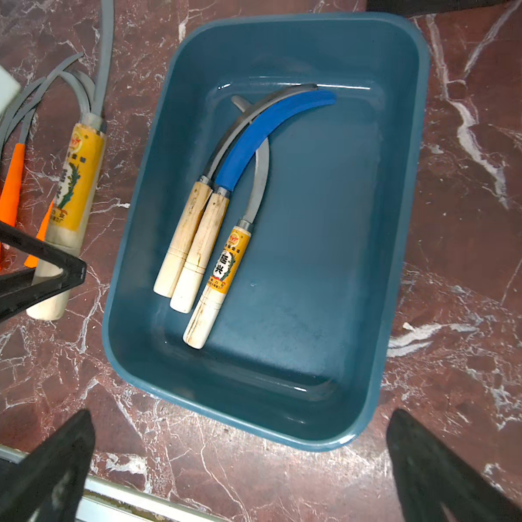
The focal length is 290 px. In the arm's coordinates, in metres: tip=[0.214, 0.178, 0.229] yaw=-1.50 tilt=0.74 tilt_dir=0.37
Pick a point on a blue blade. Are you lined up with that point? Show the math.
Blue blade: at (302, 102)
Going straight down, the gripper lands at: (294, 363)
Gap right in the image ~ 0.021 m
Gap up in the image ~ 0.266 m
Image right, in the arm's axes = (cos(yaw), sin(yaw)) = (cos(-1.50), sin(-1.50)) = (0.071, -0.997)
Image up, in the arm's axes = (-sin(yaw), cos(yaw)) = (0.997, 0.071)
Move = gap right * image right + gap up * image up = 0.021 * (0.071, -0.997) + 0.266 * (0.997, 0.071) = (0.267, -0.002) m
New position = tip + move = (0.214, 0.178) + (0.267, -0.002) = (0.481, 0.176) m
Distance to move = sqrt(0.267**2 + (-0.002)**2) = 0.267 m
Lined up (within 0.02 m)? 0.267 >= 0.02, so no
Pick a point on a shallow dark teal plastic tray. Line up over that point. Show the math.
Shallow dark teal plastic tray: at (284, 374)
Going straight down, the gripper lands at: (294, 363)
Gap right in the image ~ -0.010 m
Gap up in the image ~ -0.009 m
Image right, in the arm's axes = (cos(yaw), sin(yaw)) = (cos(-1.50), sin(-1.50)) = (0.071, -0.997)
Image up, in the arm's axes = (-sin(yaw), cos(yaw)) = (0.997, 0.071)
Move = gap right * image right + gap up * image up = -0.010 * (0.071, -0.997) + (-0.009) * (0.997, 0.071) = (-0.010, 0.009) m
New position = tip + move = (0.214, 0.178) + (-0.010, 0.009) = (0.204, 0.187) m
Distance to move = sqrt((-0.010)**2 + 0.009**2) = 0.013 m
Lined up before moving (within 0.02 m)? 0.013 < 0.02, so yes
